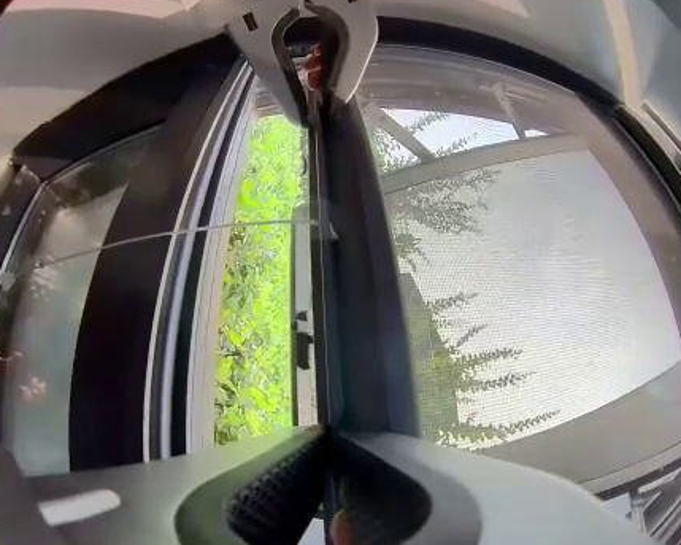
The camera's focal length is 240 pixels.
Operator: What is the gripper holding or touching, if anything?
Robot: Its jaws are around the dark vertical edge of the window or door frame.
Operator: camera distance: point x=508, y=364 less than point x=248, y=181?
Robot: yes
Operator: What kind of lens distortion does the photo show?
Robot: It has a wide-angle, fisheye look that makes straight edges appear curved.
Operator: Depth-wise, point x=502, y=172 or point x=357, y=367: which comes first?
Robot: point x=357, y=367
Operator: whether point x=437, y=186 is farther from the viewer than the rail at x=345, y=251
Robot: yes
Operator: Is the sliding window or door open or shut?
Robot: It is partly open, with a gap showing bright green leaves outside.
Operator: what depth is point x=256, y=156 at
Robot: 670 mm
